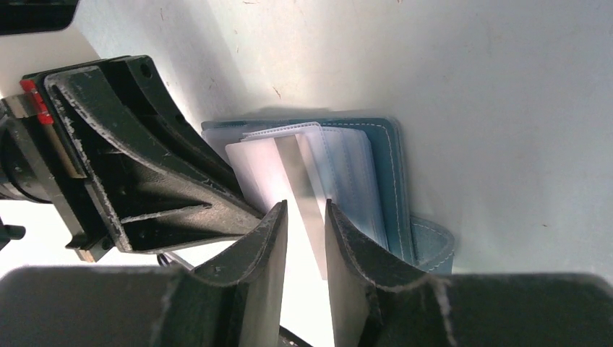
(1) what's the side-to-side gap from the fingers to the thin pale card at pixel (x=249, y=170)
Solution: Left by 3.1 cm.
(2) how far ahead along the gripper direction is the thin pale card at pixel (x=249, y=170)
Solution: About 2.8 cm.
